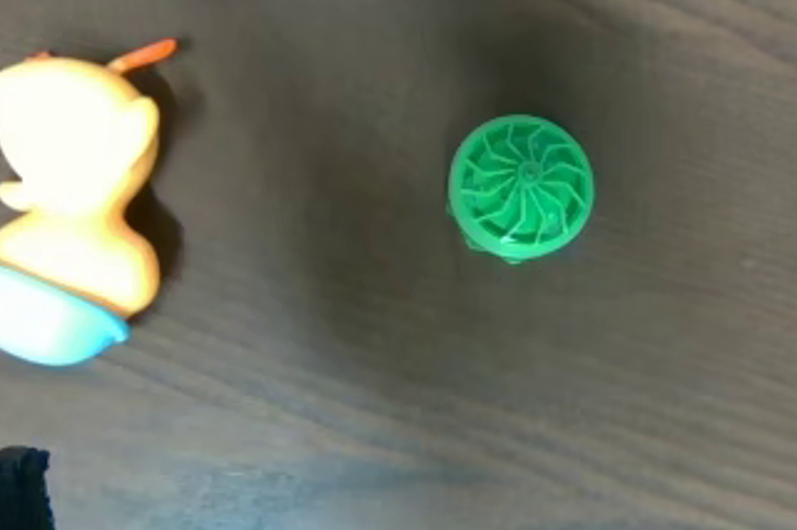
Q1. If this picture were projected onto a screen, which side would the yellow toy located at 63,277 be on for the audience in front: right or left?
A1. left

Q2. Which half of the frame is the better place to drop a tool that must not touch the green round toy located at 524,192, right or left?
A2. left

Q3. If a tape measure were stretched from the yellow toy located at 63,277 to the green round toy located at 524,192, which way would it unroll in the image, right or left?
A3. right

